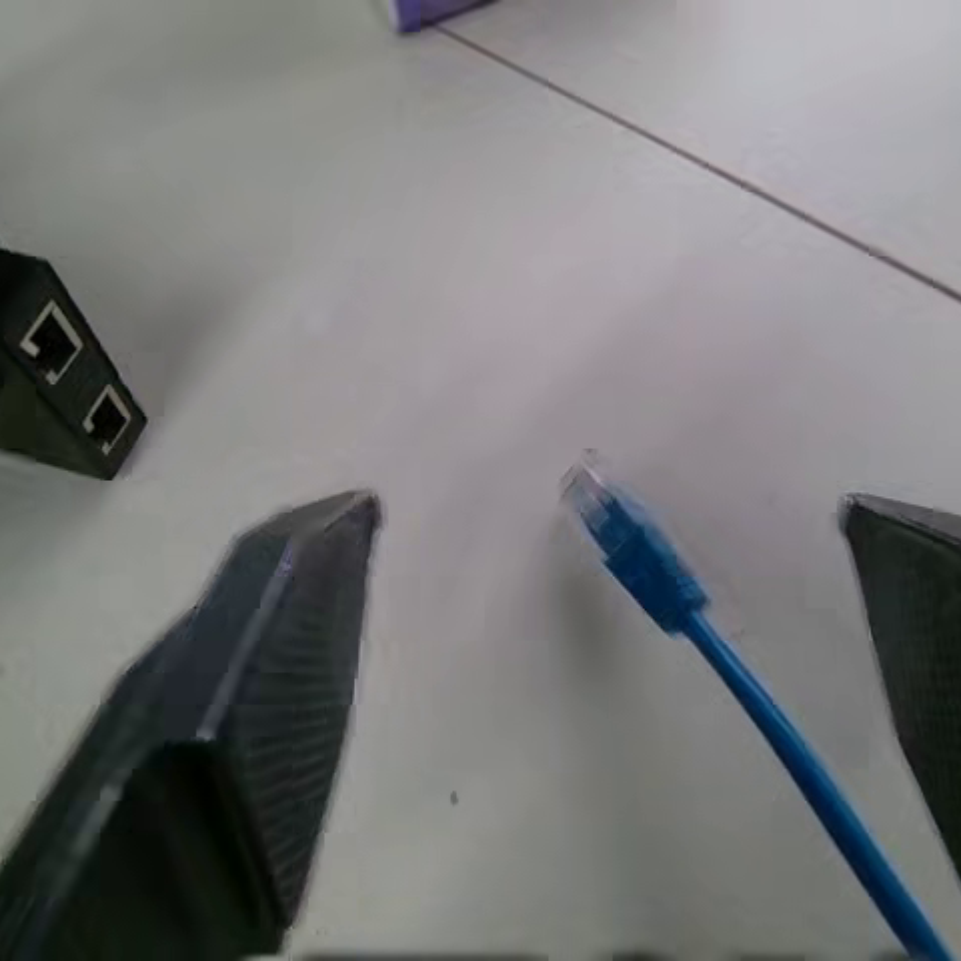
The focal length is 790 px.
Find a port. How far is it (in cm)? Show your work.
Pixel: (53, 341)
Opposite edges: (33, 324), (71, 362)
Apparent size = sqrt((71 - 33)^2 + (362 - 324)^2) = 54 px
Physical size ≈ 1.0 cm
Distance = focal length * physical size / apparent size = 790 * 1.0 / 54 = 14.6 cm
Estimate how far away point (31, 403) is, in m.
0.16
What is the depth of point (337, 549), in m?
0.08
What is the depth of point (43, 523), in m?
0.17
